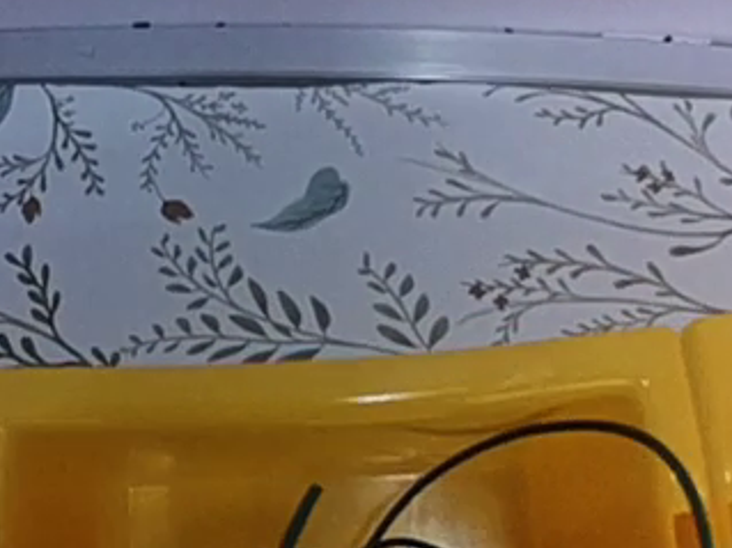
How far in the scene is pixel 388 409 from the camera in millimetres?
120

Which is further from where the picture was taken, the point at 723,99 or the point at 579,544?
the point at 723,99

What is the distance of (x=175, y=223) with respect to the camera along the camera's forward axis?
8.38 inches

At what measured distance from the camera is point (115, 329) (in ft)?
0.66

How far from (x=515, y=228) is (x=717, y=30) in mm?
123

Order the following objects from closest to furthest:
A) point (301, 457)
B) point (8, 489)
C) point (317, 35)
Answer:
point (8, 489), point (301, 457), point (317, 35)

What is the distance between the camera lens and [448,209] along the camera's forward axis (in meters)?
0.22

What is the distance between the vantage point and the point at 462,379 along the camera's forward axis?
0.12 metres

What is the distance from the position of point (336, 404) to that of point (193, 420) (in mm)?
22

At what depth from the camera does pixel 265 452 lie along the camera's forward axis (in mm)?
131

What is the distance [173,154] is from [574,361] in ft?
0.47

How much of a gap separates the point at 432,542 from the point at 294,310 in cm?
7.0

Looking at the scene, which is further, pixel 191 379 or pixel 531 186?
pixel 531 186

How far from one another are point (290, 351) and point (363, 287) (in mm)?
26

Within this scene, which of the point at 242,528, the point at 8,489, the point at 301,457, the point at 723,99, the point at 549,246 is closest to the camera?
the point at 8,489

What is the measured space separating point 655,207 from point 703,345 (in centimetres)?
10.7

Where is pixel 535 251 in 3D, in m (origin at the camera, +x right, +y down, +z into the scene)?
(0.047, -0.006, 0.214)

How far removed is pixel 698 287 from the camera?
0.695ft

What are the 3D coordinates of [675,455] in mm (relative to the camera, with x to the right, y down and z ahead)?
(50, 30, 117)

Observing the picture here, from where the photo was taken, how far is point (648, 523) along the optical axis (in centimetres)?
11.9

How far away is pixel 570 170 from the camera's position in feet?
0.73

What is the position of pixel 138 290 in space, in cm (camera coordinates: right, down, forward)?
(-6.1, 0.5, 20.5)

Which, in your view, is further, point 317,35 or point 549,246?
point 317,35
